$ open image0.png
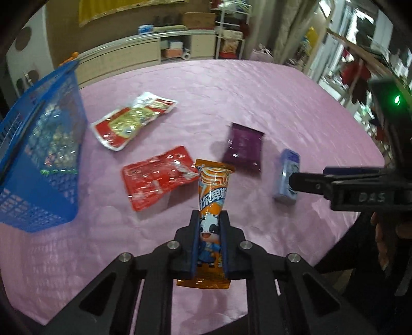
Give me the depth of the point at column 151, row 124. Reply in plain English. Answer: 8.8 inches.
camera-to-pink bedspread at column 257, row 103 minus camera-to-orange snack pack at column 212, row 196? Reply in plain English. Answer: The gap is 6.6 inches.
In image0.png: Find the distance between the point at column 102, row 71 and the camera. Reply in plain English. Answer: Its depth is about 35.4 inches.
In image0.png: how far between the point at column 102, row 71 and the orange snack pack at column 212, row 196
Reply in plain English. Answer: Best guess: 58.6 inches.
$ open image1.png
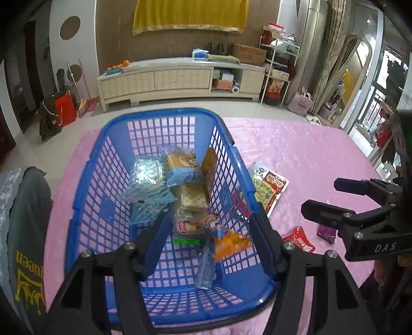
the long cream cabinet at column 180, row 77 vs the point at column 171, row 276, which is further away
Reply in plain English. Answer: The long cream cabinet at column 180, row 77 lies farther out.
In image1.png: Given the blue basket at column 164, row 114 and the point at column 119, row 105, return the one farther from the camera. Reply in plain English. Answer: The point at column 119, row 105 is the more distant one.
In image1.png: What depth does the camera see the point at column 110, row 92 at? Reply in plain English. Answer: Somewhere near 41.2 inches.
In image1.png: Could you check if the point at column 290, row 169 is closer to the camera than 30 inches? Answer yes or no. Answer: Yes
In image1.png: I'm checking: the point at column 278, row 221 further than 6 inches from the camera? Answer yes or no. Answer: Yes
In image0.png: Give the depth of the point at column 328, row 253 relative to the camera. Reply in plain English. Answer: Roughly 5.5 inches from the viewpoint.
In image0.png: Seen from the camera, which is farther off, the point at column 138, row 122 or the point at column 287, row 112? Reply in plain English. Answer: The point at column 287, row 112 is more distant.
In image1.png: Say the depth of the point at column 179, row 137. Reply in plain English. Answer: 9.1 inches from the camera.
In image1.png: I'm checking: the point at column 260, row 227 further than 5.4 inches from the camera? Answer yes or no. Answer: No
